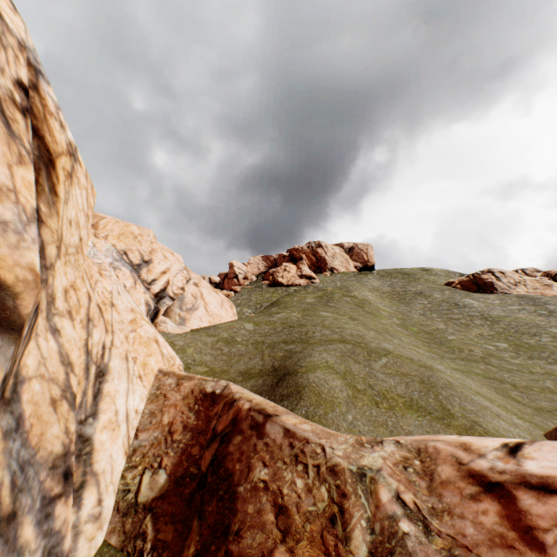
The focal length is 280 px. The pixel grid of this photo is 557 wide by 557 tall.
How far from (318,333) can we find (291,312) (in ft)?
23.0

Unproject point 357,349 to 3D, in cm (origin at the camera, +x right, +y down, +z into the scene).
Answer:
(372, 335, 1316)

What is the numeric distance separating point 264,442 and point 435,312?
34706 millimetres

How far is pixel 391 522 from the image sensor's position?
4.55m

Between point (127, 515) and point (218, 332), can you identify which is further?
point (218, 332)

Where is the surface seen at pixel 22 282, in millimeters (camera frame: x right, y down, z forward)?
(-3061, 47, 3326)

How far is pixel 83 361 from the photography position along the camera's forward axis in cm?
686

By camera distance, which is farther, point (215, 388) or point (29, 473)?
point (215, 388)

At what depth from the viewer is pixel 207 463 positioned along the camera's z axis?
680 centimetres

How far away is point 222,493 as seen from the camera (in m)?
5.65

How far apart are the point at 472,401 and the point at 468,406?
1.69 ft

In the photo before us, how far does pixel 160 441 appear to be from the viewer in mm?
8086

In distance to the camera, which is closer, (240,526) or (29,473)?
(29,473)

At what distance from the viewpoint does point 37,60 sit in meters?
5.37

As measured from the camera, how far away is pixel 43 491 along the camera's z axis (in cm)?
393

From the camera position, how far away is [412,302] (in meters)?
41.3

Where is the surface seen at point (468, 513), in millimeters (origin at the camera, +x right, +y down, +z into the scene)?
(3027, 3748, 4434)

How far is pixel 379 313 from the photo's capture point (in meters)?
29.2

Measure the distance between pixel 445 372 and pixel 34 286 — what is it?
14.2 m

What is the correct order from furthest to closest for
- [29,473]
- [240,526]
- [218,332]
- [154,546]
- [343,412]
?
[218,332], [343,412], [154,546], [240,526], [29,473]

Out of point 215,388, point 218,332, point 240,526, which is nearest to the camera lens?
point 240,526

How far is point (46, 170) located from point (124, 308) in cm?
628

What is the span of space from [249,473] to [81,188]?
7.91 metres
